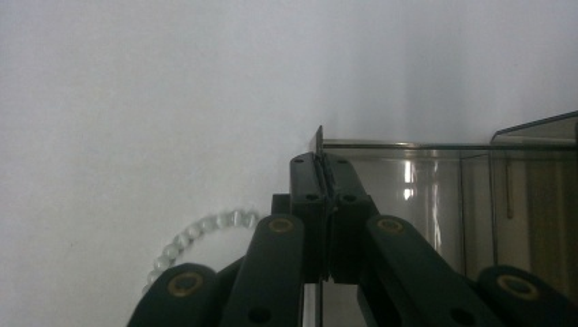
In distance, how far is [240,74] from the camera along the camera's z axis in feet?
0.422

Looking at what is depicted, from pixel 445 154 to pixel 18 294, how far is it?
184 mm

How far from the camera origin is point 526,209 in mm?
129

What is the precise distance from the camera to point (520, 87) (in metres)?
0.137

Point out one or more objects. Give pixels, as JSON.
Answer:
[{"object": "bead bracelet", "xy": [195, 235]}]

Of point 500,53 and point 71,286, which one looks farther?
point 500,53

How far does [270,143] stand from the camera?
12.7cm

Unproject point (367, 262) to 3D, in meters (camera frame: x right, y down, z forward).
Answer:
(0.019, 0.024, 0.071)

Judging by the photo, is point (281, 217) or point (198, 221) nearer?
point (281, 217)

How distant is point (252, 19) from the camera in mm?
131

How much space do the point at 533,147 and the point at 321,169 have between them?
0.088m

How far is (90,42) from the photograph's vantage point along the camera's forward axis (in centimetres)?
12.5

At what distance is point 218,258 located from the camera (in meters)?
0.121

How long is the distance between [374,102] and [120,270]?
12.7cm

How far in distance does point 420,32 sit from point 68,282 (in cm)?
18.4

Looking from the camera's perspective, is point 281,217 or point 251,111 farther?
point 251,111

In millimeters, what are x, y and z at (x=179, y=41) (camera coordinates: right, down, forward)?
(-47, -53, 128)

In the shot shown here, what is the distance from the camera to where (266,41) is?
0.131 metres
